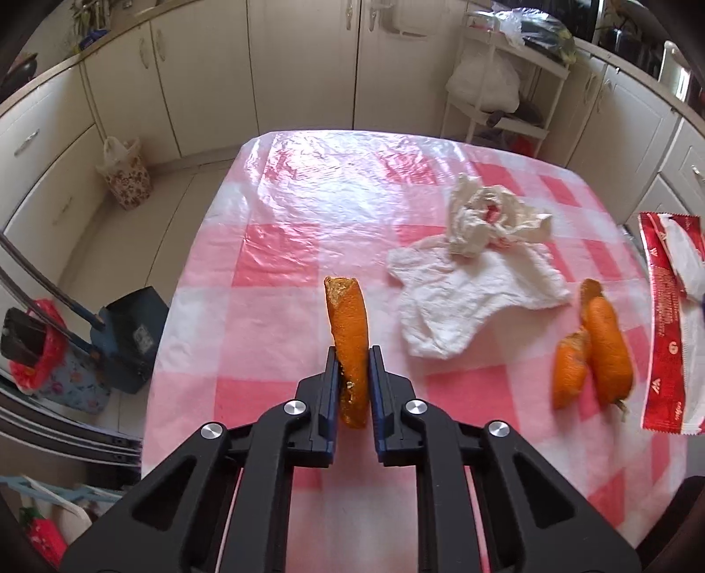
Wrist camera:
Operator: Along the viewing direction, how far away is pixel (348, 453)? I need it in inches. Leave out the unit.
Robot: 4.3
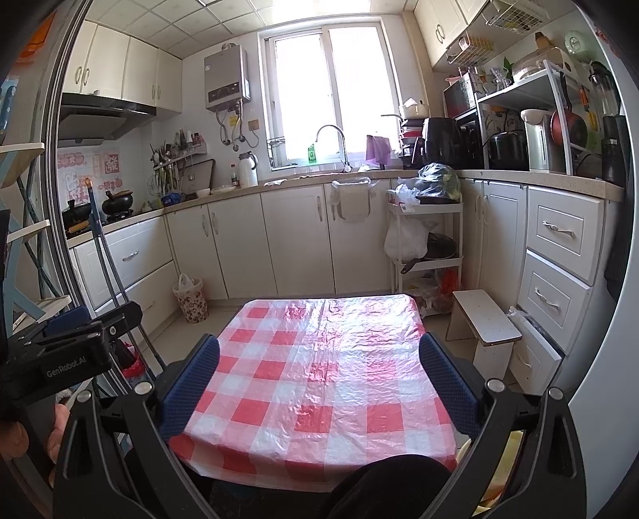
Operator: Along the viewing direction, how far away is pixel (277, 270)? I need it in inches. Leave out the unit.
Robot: 58.9
